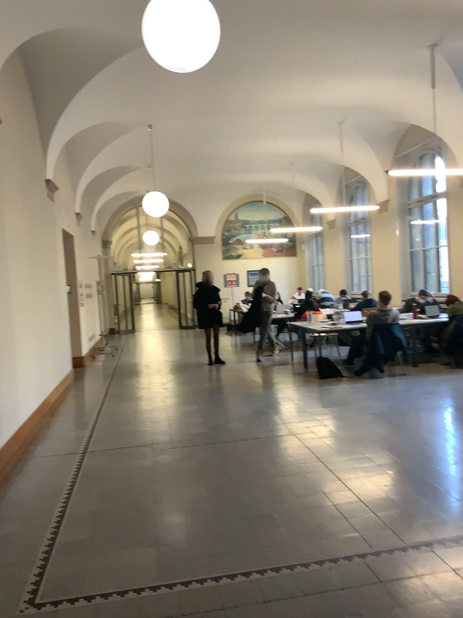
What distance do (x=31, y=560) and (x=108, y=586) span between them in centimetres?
59

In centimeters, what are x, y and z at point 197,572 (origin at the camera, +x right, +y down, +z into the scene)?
(-17, 143, 272)

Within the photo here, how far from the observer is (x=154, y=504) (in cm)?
358

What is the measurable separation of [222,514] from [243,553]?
50cm

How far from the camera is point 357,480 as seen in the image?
12.5 feet

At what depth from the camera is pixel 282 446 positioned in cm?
463

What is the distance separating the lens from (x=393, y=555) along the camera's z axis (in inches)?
109

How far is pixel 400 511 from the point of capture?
328cm

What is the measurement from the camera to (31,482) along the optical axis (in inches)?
161

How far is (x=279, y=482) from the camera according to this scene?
3840 mm

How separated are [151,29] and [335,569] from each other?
3.24 metres

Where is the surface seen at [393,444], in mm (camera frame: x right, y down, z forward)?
(1426, 1243, 4500)

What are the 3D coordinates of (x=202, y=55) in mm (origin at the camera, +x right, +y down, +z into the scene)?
(-181, -1598, 3328)

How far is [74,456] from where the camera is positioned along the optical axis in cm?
465

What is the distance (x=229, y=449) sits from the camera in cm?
465
